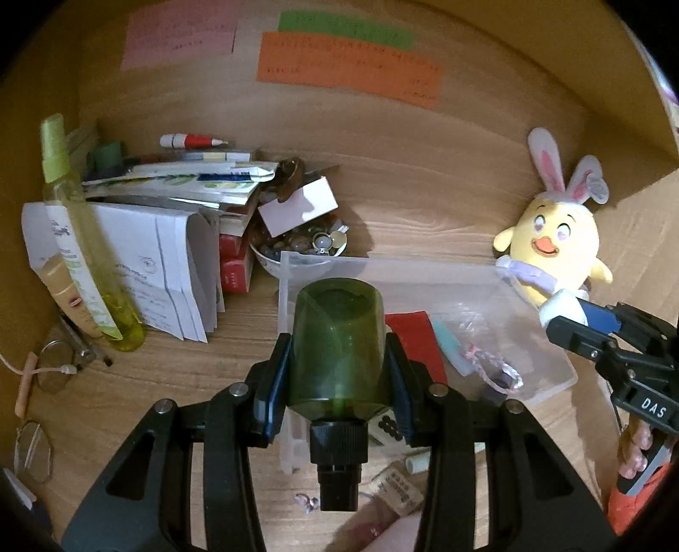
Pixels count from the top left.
1. How far is the spot at (350, 383) from me, looking through this camera?
It's roughly 3.3 inches from the lens.
2. Camera-wise, the spot at (152, 323) or the spot at (545, 353), which is closer?
The spot at (152, 323) is nearer the lens.
3. Is the camera more than 5 inches away from the spot at (541, 353)?
Yes.
4. In this image, which is closer: the spot at (253, 451) or the spot at (129, 351)?
The spot at (253, 451) is in front.
5. How far is the spot at (207, 302) from where the picture was taken?
Depth: 8.2 inches.
